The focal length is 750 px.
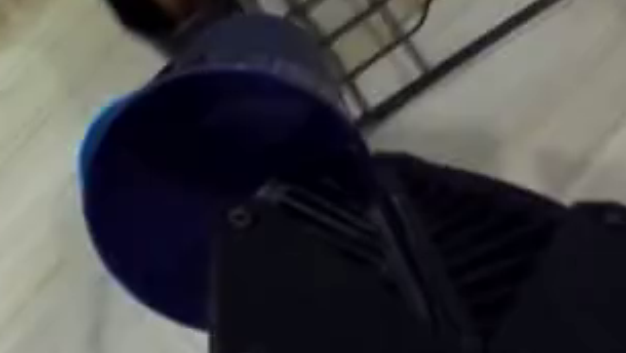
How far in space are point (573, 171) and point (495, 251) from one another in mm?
349

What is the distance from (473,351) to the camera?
132 millimetres

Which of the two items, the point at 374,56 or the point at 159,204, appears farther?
the point at 374,56

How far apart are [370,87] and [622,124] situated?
15.2 cm

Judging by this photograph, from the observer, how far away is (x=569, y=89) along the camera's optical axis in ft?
1.612

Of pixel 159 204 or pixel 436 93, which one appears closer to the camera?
pixel 159 204

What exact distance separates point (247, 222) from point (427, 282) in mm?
38

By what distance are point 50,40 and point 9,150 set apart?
81mm

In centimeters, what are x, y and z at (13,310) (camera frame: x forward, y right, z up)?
(46.6, -19.3, -8.7)

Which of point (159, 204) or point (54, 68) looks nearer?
point (159, 204)

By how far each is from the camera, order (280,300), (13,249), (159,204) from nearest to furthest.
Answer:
1. (280,300)
2. (159,204)
3. (13,249)

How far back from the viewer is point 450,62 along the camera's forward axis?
467 mm

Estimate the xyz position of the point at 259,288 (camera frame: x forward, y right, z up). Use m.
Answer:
(0.145, -0.010, -0.021)

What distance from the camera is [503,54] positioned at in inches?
19.42

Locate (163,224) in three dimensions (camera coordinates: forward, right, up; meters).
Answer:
(0.196, -0.040, -0.013)

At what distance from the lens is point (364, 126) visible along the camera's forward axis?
0.478 m

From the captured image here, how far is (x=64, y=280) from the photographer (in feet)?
1.538

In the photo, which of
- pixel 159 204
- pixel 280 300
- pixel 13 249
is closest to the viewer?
pixel 280 300

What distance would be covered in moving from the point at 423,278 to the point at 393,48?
0.356 m

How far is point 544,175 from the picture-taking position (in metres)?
0.483

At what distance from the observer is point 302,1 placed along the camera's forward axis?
494 millimetres

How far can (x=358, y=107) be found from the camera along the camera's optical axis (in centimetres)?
48.4

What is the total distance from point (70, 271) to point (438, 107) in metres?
0.257
